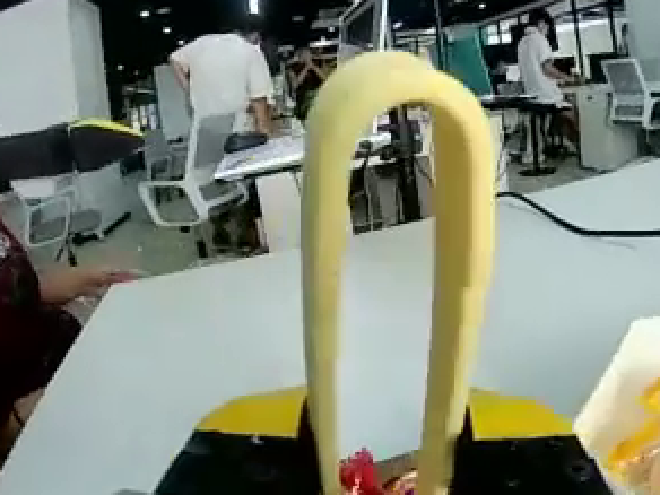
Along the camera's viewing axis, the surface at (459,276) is 6 centimeters out.
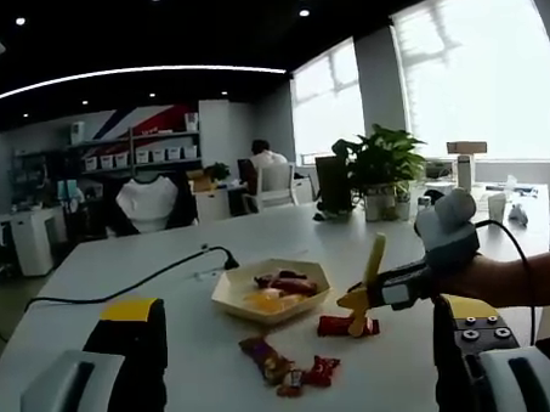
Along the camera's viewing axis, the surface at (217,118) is 498 centimeters out.
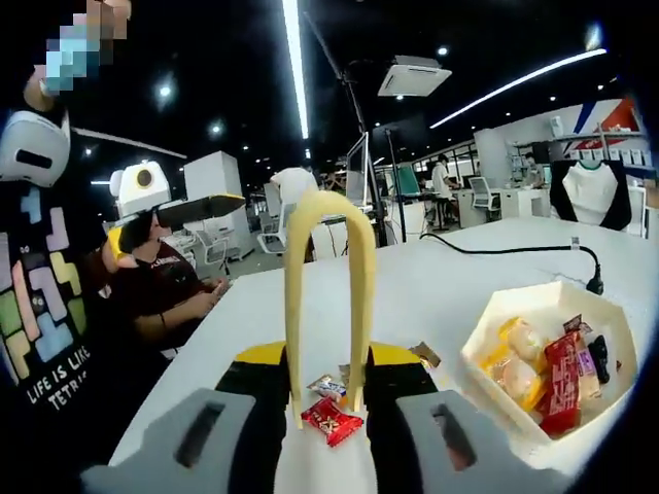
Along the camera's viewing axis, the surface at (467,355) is 12 centimeters out.
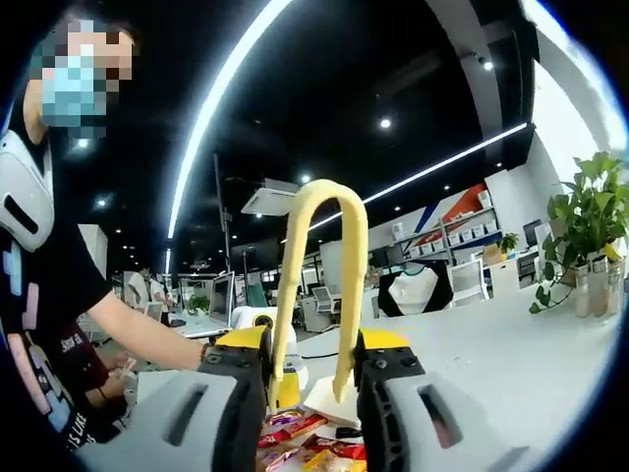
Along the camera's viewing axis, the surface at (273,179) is 340 centimeters out.
